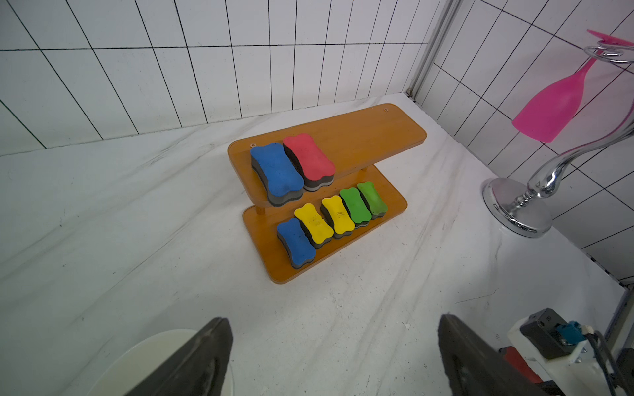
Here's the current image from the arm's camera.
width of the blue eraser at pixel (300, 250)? 3.6 centimetres
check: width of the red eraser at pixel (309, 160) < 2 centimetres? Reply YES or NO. NO
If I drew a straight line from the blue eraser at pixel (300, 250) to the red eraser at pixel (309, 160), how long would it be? 13.9 centimetres
